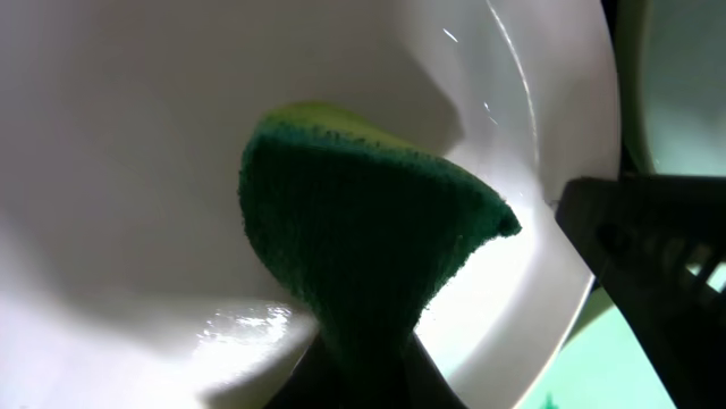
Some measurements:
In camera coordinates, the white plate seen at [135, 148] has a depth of 8.2 cm.
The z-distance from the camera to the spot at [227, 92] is 8.3 cm.
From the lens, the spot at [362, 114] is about 9.2 cm away.
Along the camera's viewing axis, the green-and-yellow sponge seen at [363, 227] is 6.9 cm out.
